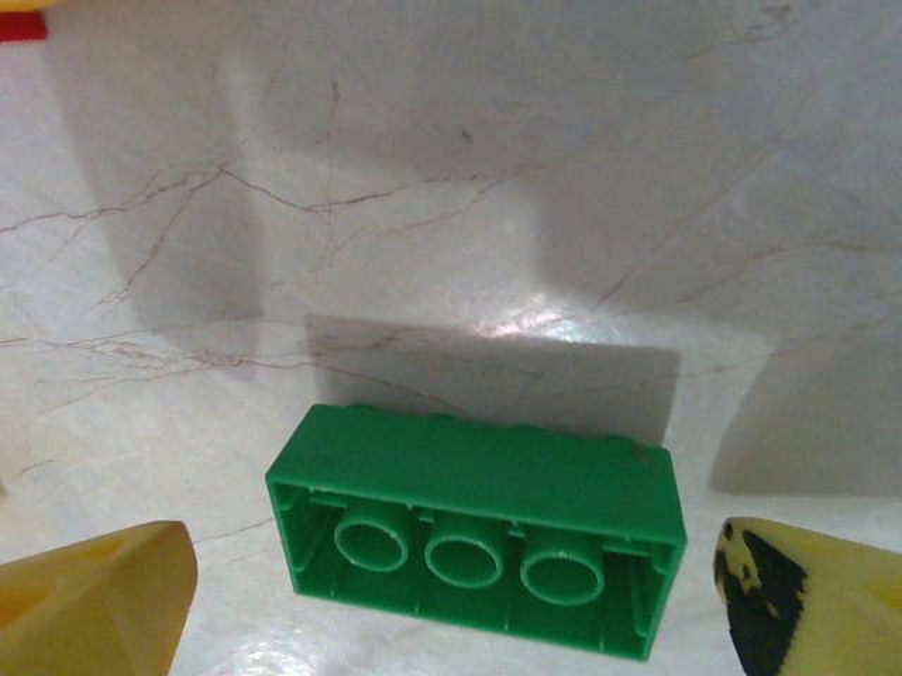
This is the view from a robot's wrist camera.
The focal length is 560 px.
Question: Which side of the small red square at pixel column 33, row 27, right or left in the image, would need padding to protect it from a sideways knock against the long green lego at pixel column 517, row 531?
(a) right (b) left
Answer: a

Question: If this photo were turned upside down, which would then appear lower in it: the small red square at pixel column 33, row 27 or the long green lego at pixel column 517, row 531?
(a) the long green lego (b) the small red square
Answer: b

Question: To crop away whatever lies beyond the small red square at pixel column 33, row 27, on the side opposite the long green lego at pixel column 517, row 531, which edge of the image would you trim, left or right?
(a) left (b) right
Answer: a

